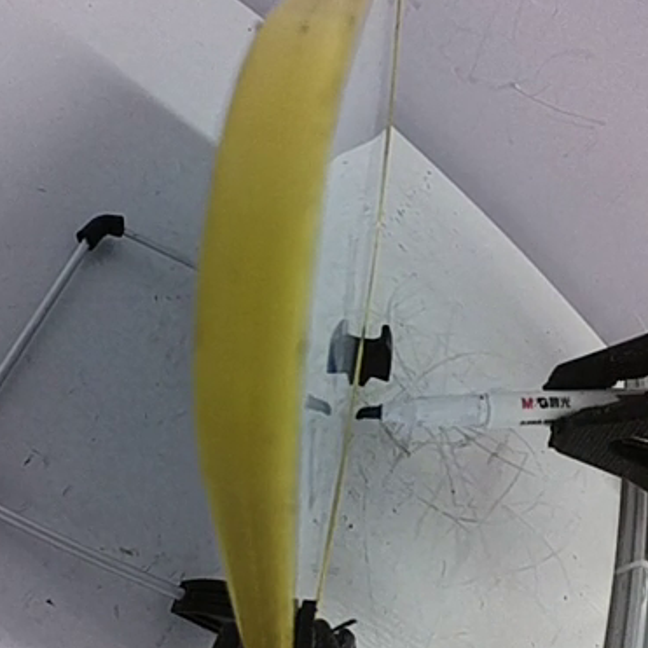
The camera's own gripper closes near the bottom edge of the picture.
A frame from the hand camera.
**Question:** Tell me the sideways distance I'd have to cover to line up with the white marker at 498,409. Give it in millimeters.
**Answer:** right 58 millimeters

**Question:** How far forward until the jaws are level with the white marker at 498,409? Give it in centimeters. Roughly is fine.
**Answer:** approximately 7 centimeters

